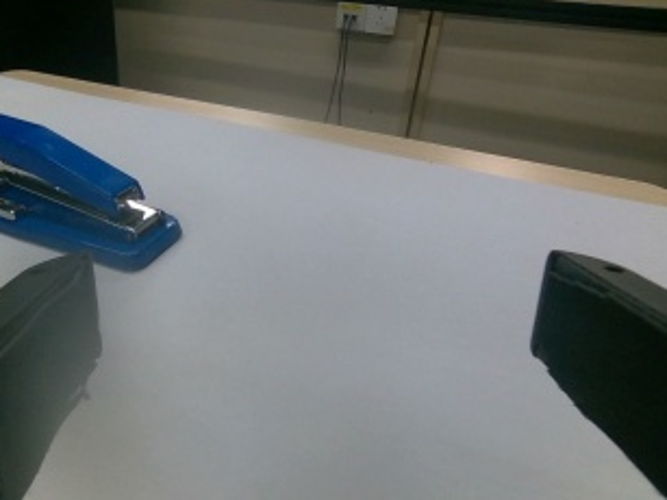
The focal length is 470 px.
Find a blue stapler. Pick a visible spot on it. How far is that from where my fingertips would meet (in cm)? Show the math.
Where the fingertips would meet: pixel (310, 265), depth ≈ 11.2 cm
Blue stapler: pixel (57, 201), depth ≈ 27.0 cm
Forward = object depth - fingertip depth = 27.0 - 11.2 = 15.8 cm
Right of the fingertips ≈ -13.2 cm
Down from the fingertips ≈ -2.8 cm
Straight-line distance = √(forward² + right² + down²) = √(15.8² + (-13.2)² + (-2.8)²) = 20.8 cm
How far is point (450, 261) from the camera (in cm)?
27.1
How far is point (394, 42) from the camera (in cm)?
136.6
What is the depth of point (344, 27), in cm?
137.1
